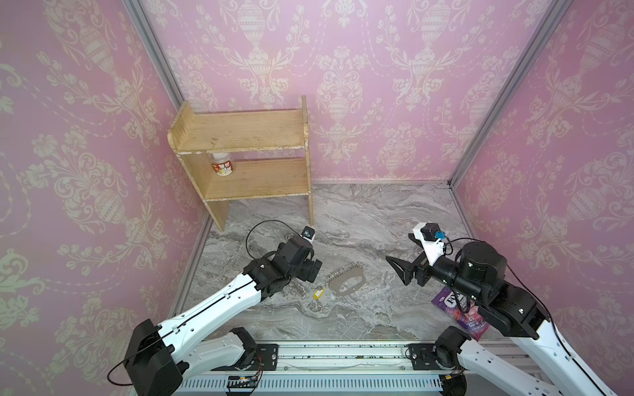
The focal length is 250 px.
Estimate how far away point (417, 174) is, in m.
1.240
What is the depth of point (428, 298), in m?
0.863
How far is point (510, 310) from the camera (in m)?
0.431
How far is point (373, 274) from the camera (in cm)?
92.3
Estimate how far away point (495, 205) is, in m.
0.978
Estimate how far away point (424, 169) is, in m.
1.220
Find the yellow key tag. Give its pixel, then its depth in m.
(317, 294), 0.872 m
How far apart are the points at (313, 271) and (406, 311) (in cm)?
37.7
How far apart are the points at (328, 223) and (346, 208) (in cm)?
12.1
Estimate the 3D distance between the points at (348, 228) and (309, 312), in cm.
38.2
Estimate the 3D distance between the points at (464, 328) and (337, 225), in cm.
57.3
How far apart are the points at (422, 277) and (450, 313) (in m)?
0.388
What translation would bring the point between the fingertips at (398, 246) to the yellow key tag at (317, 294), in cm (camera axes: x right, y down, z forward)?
-21.5, 21.0, 23.2
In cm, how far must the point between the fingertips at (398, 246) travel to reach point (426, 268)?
10.7
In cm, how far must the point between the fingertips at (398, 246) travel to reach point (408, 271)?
10.9
